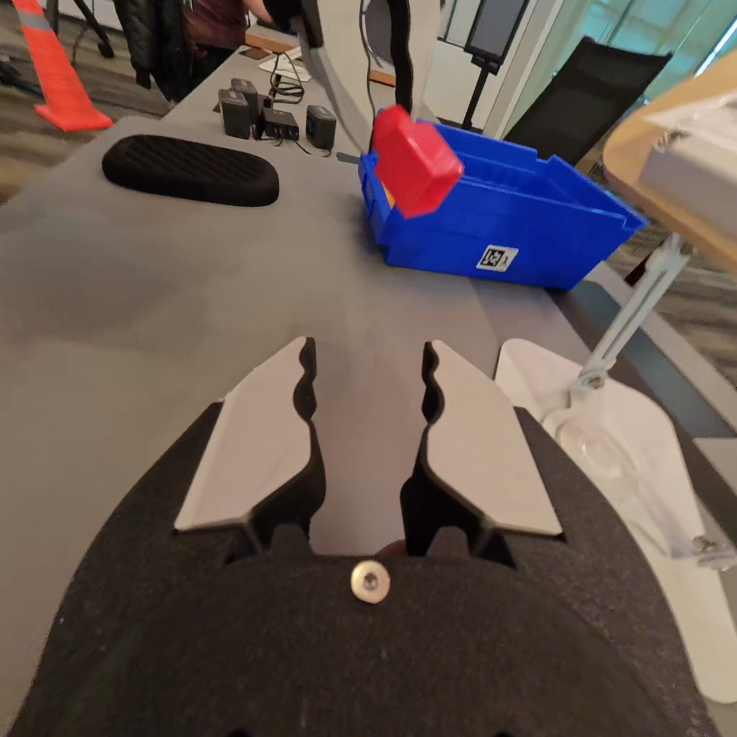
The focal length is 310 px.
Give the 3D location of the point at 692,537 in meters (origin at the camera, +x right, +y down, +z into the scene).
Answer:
(0.228, 0.119, 0.217)

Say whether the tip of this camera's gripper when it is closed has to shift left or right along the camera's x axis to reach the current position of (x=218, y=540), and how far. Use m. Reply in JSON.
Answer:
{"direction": "left", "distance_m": 0.029}

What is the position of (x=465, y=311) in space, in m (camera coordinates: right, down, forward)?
(0.106, -0.062, 0.337)

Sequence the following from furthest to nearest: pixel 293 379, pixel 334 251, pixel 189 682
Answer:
pixel 334 251, pixel 293 379, pixel 189 682

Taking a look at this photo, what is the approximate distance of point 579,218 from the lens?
12.83 inches

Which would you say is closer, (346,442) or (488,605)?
(488,605)

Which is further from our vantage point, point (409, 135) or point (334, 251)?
point (334, 251)

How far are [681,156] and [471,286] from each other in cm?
22.4

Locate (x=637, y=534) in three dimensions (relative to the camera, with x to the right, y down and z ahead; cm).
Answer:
(18.2, 11.2, 20.9)

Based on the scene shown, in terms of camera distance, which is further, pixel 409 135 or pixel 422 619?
pixel 409 135

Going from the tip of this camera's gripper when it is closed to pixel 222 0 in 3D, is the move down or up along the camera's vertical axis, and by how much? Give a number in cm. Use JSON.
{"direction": "up", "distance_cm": 167.2}

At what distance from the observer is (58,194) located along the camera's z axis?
0.302m

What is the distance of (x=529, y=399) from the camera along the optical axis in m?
0.268

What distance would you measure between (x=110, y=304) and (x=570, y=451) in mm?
363

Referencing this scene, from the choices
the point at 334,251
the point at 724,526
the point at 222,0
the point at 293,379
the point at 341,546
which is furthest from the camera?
the point at 222,0

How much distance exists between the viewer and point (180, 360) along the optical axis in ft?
0.712

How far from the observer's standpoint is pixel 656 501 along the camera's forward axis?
0.224 meters

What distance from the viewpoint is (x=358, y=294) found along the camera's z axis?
1.021 ft

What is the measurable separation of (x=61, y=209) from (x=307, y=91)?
3.353ft

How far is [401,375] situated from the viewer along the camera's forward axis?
0.256 m

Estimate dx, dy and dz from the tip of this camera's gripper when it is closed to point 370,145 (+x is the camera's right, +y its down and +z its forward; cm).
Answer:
(0.1, -13.3, 5.7)

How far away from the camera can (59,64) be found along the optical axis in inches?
67.81

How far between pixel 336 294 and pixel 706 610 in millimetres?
344

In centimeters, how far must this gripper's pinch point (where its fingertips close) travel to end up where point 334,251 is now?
24.6

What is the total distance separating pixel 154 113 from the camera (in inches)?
90.61

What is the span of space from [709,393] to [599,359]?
207 millimetres

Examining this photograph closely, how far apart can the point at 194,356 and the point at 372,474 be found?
0.494 feet
